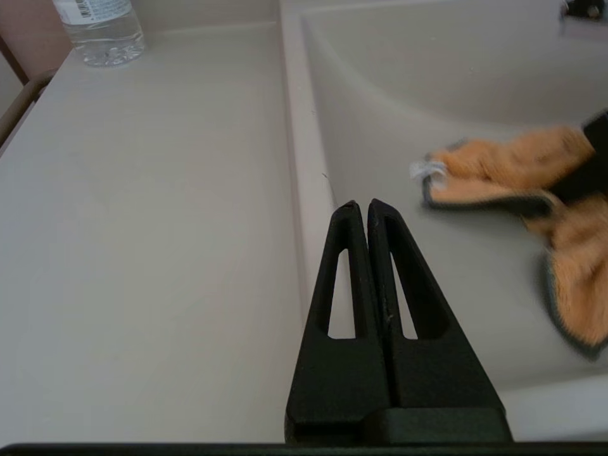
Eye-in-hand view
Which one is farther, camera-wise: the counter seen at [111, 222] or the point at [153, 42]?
The point at [153, 42].
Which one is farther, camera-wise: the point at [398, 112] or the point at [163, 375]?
The point at [398, 112].
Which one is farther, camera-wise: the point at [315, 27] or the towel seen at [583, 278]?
The point at [315, 27].
